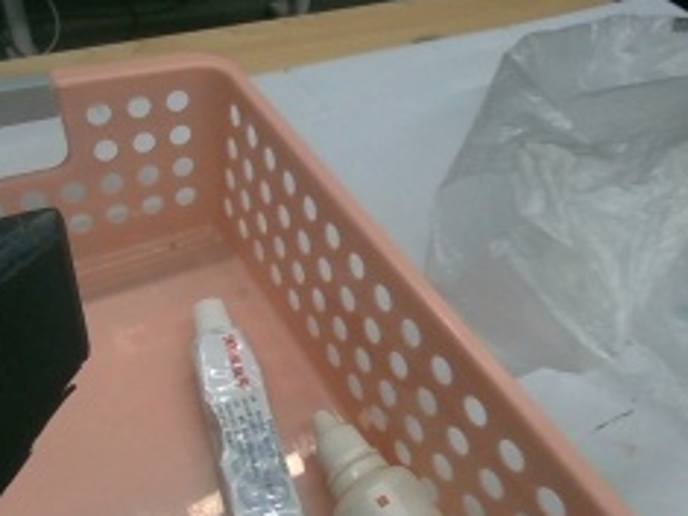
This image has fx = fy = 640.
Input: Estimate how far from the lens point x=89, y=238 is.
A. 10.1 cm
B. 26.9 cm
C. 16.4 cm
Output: B
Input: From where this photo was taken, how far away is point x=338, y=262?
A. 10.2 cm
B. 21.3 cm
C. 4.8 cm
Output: B
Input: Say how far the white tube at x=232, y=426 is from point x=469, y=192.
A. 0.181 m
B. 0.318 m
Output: A
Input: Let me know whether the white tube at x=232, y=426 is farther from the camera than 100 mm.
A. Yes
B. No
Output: A
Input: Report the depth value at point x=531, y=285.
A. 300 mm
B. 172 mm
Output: A
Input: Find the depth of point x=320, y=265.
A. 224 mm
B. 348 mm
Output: A
